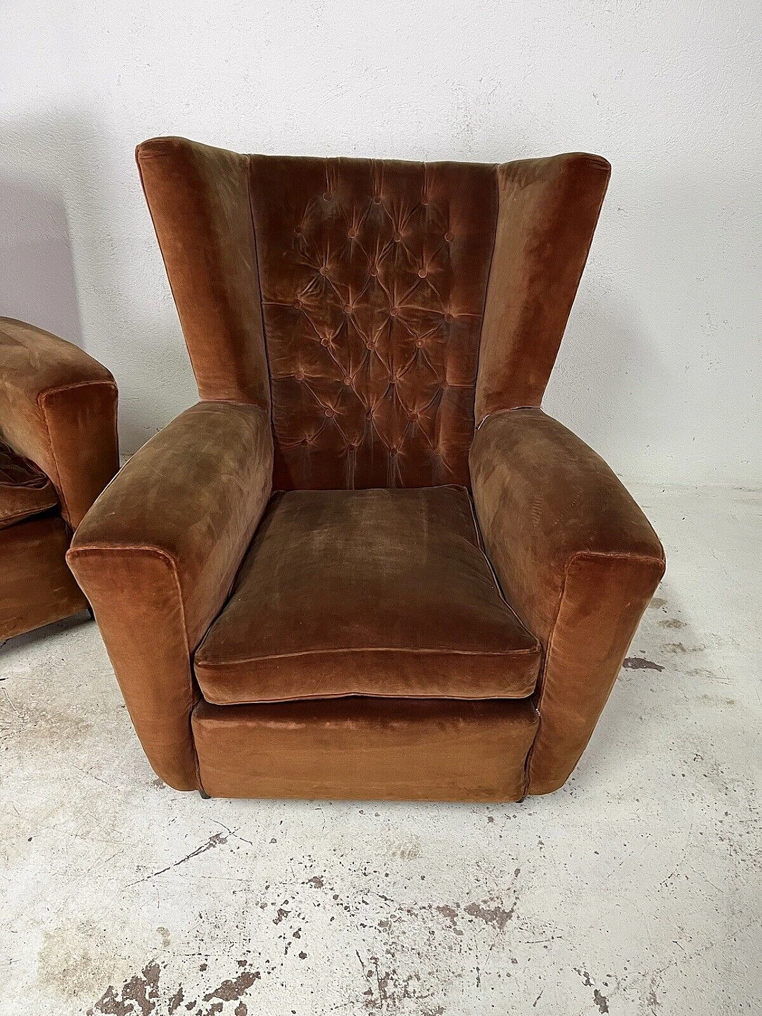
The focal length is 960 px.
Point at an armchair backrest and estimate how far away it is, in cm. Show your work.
Pixel: (369, 297)
Edges: (169, 280), (568, 313)
Apparent span = sqrt((568 - 169)^2 + (313 - 280)^2) = 400 px
Physical span: about 81.9 cm
Depth = focal length * physical span / apparent span = 960 * 81.9 / 400 = 196.6 cm
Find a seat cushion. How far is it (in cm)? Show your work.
Pixel: (368, 606)
Edges: (221, 612), (505, 603)
Apparent span = sqrt((505 - 221)^2 + (612 - 603)^2) = 284 px
Physical span: about 45.5 cm
Depth = focal length * physical span / apparent span = 960 * 45.5 / 284 = 153.8 cm
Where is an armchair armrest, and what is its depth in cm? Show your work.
Pixel: (564, 570)
Edges: (536, 409), (564, 780)
Apparent span = sqrt((564 - 536)^2 + (780 - 409)^2) = 372 px
Physical span: about 59.1 cm
Depth = focal length * physical span / apparent span = 960 * 59.1 / 372 = 152.5 cm
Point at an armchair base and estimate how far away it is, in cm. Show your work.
Pixel: (366, 748)
Edges: (198, 751), (527, 748)
Apparent span = sqrt((527 - 198)^2 + (751 - 748)^2) = 329 px
Physical span: about 53.9 cm
Depth = focal length * physical span / apparent span = 960 * 53.9 / 329 = 157.3 cm
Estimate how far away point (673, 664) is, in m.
2.101
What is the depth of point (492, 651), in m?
1.497
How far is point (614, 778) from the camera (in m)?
1.788
